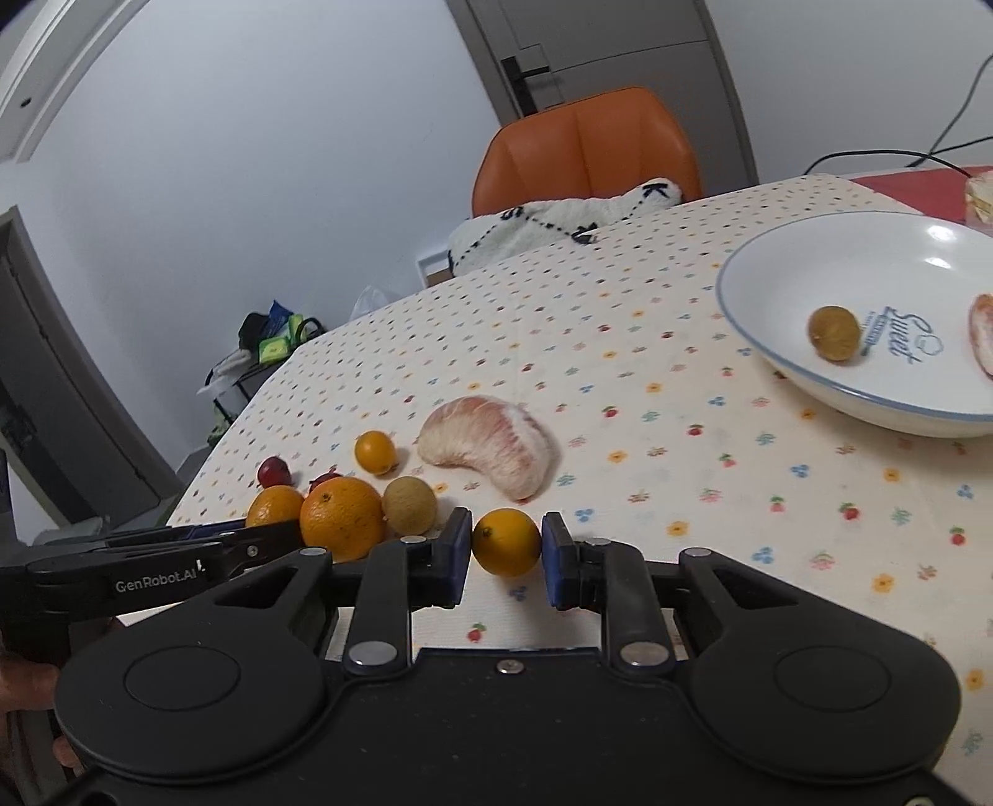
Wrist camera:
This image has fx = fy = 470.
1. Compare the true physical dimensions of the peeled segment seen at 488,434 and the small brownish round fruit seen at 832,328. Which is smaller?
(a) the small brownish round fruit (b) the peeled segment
(a)
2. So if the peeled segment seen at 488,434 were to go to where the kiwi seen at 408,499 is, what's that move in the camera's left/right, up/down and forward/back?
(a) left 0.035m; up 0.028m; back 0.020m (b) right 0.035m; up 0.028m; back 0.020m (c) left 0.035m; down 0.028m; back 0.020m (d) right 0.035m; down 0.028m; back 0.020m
(c)
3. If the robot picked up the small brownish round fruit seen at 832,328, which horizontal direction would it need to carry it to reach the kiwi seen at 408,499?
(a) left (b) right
(a)
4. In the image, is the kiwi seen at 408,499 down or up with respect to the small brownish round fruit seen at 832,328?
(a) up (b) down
(b)
